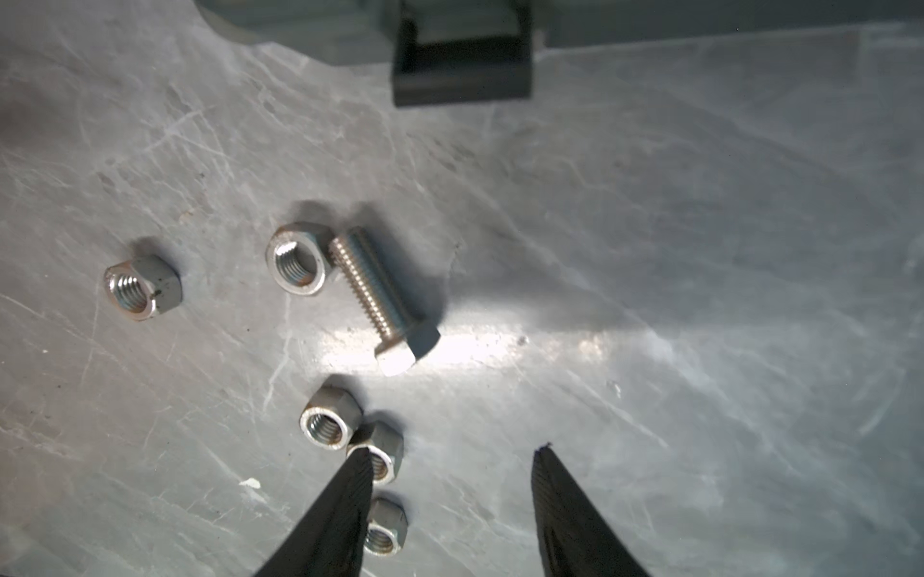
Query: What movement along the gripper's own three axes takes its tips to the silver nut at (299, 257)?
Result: left by 2.4 inches, then up by 1.5 inches, then forward by 2.2 inches
